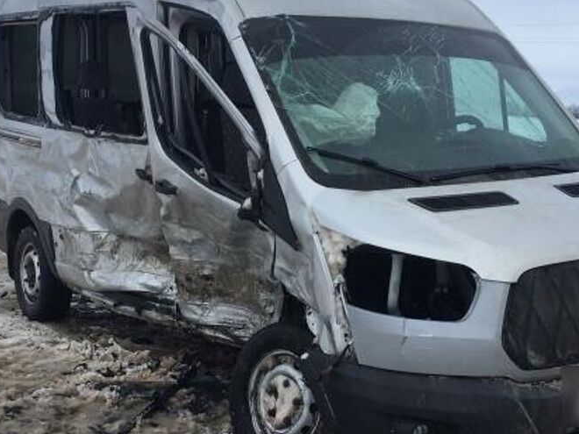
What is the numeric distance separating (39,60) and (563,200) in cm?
424

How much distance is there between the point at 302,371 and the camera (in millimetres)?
4199

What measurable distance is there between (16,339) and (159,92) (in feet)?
8.05

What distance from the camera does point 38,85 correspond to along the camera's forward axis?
691 centimetres

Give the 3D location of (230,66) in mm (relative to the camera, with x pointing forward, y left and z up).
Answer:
(4921, 317, 807)

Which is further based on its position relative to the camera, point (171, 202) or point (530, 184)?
point (171, 202)

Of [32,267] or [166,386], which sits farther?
[32,267]

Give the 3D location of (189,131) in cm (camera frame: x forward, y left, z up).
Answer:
(523, 57, 49)

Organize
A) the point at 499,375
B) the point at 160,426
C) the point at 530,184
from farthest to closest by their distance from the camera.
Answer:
the point at 160,426 > the point at 530,184 > the point at 499,375

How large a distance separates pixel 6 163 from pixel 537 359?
5.14 metres

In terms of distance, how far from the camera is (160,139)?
5352 mm

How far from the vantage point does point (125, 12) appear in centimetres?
576

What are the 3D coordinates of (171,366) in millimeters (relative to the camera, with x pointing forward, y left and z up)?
(6185, 793, -1001)

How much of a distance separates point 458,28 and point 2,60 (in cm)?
399

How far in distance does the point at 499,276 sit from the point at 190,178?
2.04 metres

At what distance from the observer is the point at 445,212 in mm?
3913

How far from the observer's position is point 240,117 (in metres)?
4.58

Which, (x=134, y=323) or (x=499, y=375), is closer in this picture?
(x=499, y=375)

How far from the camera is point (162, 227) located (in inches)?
212

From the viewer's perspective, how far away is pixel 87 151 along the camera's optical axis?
20.2 feet

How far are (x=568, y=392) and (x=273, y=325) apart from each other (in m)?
1.42

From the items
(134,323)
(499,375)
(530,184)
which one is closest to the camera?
(499,375)

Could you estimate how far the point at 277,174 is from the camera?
433cm
